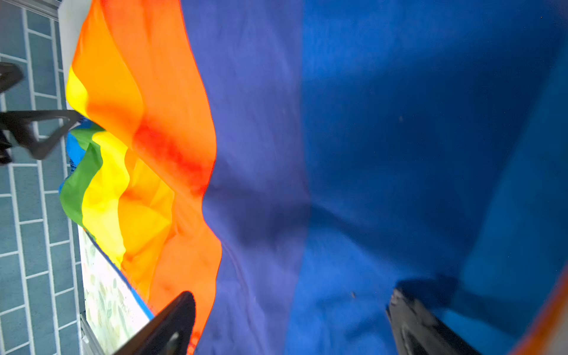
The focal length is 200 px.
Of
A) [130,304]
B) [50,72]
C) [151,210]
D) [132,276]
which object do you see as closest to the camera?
[151,210]

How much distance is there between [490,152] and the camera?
0.074 metres

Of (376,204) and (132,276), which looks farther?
(132,276)

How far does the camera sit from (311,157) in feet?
0.320

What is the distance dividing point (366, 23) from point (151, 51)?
142mm

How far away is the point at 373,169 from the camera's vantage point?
0.300ft

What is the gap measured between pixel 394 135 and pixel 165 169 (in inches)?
5.81

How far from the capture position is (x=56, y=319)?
0.529 m

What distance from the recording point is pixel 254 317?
0.138 meters

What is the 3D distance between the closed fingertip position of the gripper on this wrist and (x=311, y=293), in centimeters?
2.9

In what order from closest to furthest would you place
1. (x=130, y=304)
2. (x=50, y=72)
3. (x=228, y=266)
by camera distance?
(x=228, y=266), (x=130, y=304), (x=50, y=72)

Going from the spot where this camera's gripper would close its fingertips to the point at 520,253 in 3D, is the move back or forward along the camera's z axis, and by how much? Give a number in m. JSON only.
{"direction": "back", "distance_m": 0.022}

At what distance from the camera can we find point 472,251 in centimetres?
8.0

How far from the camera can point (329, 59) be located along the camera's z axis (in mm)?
85

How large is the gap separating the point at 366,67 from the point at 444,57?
0.027m

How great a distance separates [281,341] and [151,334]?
90 mm

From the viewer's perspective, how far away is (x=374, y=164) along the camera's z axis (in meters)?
0.091

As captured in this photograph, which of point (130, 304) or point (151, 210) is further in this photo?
point (130, 304)

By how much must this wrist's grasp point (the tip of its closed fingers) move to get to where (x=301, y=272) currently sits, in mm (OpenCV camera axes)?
(9, -2, 23)

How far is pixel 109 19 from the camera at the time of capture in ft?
0.514

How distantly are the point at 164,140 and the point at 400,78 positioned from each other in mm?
151

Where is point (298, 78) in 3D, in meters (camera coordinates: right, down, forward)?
(0.005, -0.045, 0.091)

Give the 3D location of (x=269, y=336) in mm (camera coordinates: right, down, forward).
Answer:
(-13, 96, 134)

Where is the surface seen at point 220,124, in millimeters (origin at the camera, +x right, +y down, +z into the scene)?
(-40, -32, 117)

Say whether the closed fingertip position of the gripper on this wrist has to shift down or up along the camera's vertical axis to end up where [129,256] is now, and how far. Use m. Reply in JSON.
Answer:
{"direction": "down", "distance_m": 0.021}

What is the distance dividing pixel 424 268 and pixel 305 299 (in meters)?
0.066

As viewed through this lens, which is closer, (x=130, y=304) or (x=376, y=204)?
(x=376, y=204)
